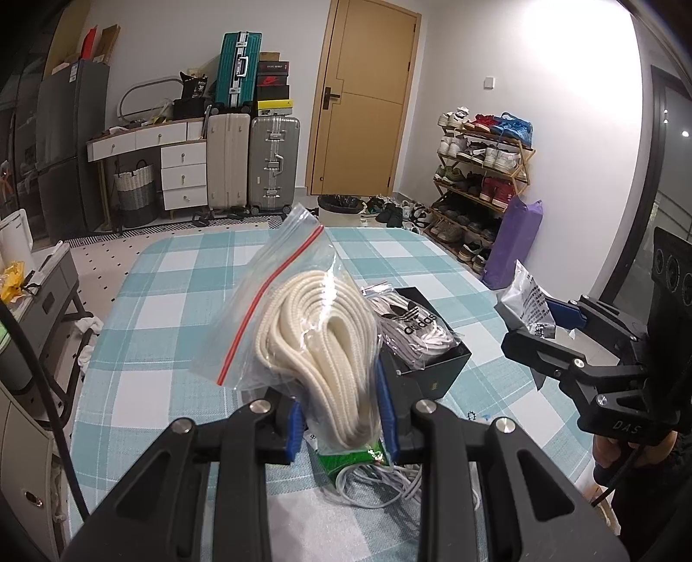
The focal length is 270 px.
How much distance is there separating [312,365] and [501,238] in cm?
150.5

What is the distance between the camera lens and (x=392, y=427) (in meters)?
0.072

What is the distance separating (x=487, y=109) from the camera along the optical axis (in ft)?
4.482

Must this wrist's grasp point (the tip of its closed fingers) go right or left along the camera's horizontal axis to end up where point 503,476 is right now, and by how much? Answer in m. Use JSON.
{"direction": "right", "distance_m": 0.041}

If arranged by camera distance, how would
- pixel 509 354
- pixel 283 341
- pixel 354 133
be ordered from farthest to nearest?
pixel 354 133 > pixel 509 354 > pixel 283 341

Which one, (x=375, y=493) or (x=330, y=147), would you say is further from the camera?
(x=330, y=147)

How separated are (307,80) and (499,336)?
2.292 metres

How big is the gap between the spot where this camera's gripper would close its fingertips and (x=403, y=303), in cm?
14.6

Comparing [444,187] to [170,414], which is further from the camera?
[444,187]

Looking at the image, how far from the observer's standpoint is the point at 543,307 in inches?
5.92

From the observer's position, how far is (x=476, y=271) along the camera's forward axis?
1492 mm

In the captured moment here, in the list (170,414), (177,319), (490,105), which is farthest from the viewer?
(490,105)

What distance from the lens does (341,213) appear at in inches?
50.25

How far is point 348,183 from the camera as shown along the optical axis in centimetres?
240.8

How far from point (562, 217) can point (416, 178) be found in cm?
148.3

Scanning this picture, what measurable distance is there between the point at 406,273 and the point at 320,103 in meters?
2.081

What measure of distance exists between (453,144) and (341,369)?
1790mm

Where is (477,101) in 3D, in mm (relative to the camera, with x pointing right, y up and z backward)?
(978, 1371, -1422)

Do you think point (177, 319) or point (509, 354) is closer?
point (509, 354)

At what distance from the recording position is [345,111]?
1.968 metres

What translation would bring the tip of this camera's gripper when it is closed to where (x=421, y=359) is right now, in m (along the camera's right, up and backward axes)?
(0.065, -0.026, -0.082)

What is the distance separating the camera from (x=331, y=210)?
1.282 metres

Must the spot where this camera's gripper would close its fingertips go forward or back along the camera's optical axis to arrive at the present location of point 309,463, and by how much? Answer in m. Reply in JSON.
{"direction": "forward", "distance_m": 0.060}

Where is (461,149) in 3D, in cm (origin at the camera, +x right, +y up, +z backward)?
(74.3, 87.9, -141.4)

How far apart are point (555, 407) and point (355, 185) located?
248.7 centimetres

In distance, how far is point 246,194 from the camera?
5.664 ft

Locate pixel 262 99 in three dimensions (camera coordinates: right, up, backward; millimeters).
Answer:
(-564, 1292, -1424)
